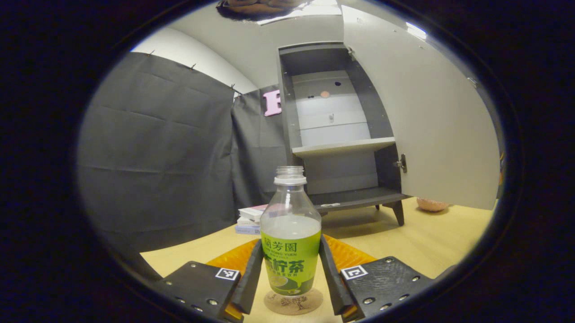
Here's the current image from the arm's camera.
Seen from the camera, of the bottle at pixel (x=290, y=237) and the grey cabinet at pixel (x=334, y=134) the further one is the grey cabinet.
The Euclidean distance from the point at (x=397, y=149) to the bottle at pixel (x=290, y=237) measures 481 millimeters.
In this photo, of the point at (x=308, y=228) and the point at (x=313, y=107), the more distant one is the point at (x=313, y=107).
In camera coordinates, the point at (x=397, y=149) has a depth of 381 millimeters.
